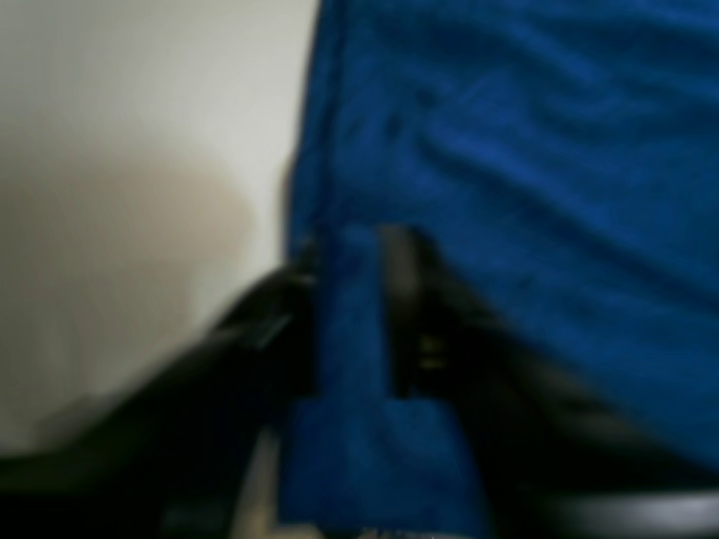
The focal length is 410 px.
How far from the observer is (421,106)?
0.562 feet

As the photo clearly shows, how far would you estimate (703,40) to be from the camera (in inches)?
7.37

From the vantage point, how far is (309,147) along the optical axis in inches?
6.51

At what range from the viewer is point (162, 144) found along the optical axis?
6.51 inches

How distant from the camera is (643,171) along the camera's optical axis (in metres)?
0.182

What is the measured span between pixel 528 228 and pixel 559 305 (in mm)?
35

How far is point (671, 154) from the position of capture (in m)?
0.184

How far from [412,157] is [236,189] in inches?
2.86

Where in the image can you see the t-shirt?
[589, 186]

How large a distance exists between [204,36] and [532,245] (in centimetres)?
16.4

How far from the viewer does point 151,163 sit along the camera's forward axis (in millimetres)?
164

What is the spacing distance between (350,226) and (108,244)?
0.311 feet

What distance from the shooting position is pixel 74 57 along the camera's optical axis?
0.551 feet

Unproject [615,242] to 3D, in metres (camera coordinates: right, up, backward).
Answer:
(0.111, 0.012, -0.174)

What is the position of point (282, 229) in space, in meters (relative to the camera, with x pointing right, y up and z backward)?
(-0.030, 0.016, -0.163)
